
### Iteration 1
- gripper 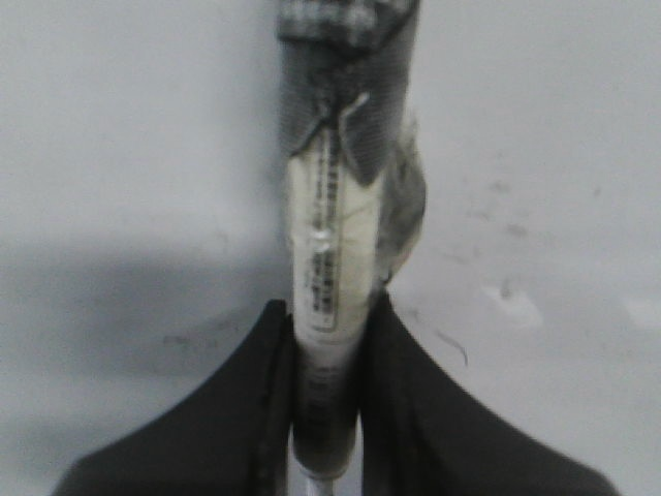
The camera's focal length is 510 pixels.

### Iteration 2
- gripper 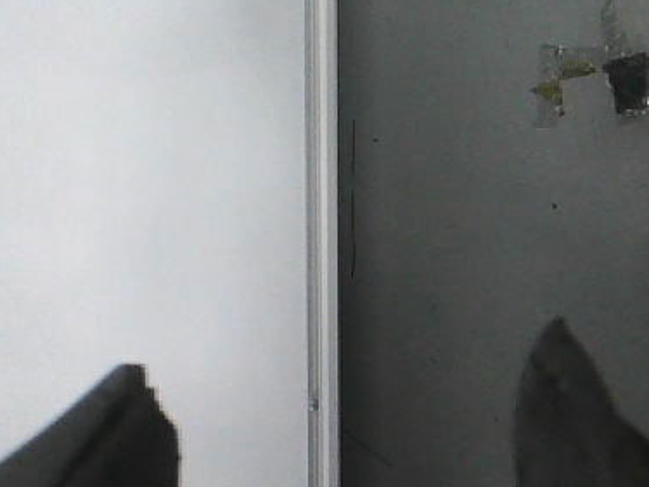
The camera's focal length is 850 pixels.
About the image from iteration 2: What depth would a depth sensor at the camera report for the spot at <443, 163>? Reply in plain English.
About 40.6 inches from the camera.


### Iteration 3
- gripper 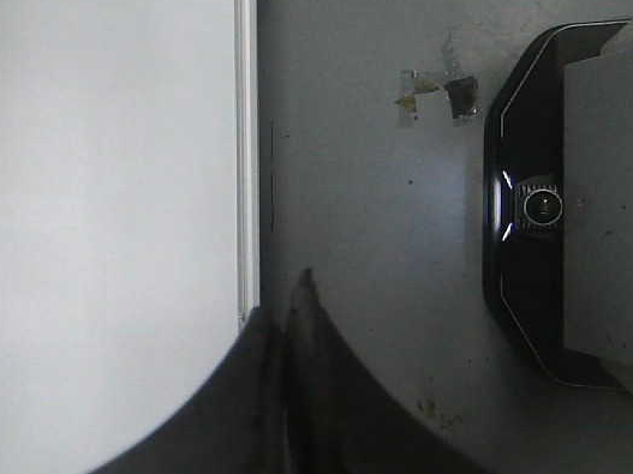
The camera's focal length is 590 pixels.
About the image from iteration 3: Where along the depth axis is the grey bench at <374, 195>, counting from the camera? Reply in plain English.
40.5 inches from the camera.

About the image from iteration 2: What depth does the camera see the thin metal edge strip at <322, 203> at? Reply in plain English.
Estimated at 15.8 inches.

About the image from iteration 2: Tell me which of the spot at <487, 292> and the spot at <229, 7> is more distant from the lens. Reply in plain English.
My answer is the spot at <487, 292>.

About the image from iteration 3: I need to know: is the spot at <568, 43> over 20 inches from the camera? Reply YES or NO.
YES.

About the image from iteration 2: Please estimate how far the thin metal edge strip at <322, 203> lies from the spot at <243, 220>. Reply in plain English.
Straight line: 2.0 inches.

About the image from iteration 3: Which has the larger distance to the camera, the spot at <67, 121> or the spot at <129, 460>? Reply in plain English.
The spot at <67, 121> is further away.

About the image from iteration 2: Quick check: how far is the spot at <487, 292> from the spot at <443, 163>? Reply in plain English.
About 6.5 inches, straight-line.

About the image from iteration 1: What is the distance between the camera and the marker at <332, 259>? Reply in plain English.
It's about 3.6 inches away.

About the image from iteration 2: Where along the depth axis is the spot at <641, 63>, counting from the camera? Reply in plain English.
I'd say 38.0 inches.

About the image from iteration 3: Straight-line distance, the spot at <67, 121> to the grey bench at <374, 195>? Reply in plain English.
About 30.0 inches apart.

